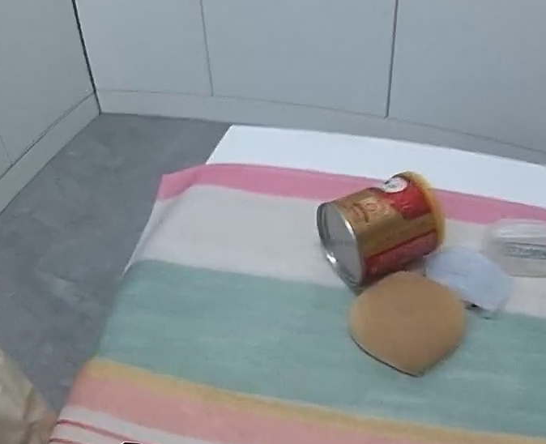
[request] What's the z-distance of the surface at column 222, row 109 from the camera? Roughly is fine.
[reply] 132 centimetres
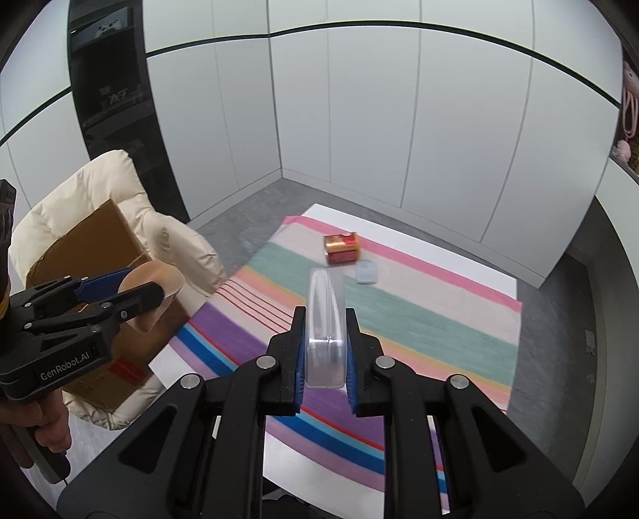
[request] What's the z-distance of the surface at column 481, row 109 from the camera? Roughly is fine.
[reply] 69 centimetres
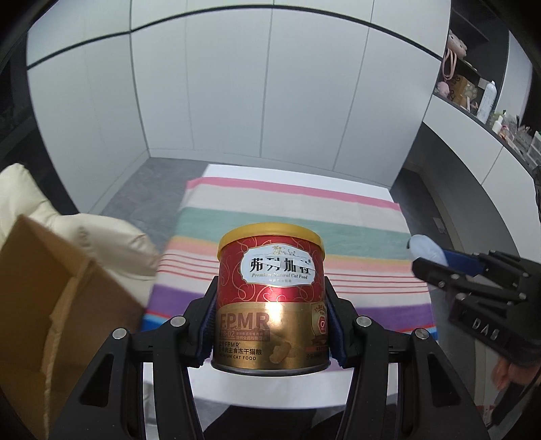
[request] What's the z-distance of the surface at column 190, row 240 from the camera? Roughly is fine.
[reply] 38 centimetres
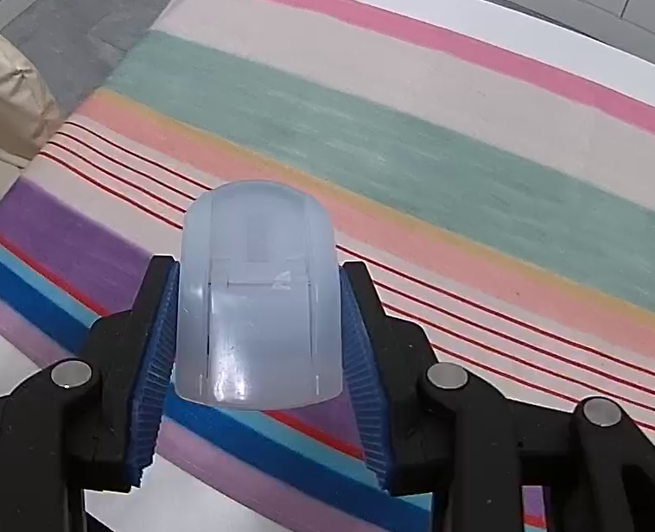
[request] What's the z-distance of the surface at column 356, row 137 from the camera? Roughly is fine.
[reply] 39 centimetres
